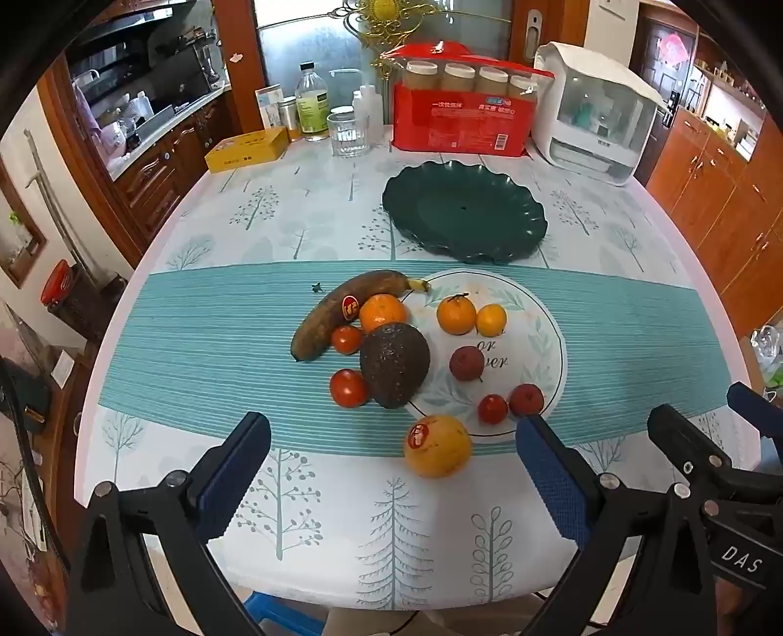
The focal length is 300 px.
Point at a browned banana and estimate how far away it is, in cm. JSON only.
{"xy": [338, 307], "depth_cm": 29.3}
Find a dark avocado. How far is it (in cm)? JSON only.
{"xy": [395, 354], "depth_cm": 24.2}
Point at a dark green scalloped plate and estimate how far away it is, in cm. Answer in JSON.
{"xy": [466, 213], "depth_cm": 40.8}
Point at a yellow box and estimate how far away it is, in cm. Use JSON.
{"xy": [259, 147], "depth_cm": 50.9}
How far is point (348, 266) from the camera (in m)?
0.36
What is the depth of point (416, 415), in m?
0.27
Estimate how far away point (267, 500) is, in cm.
22.5
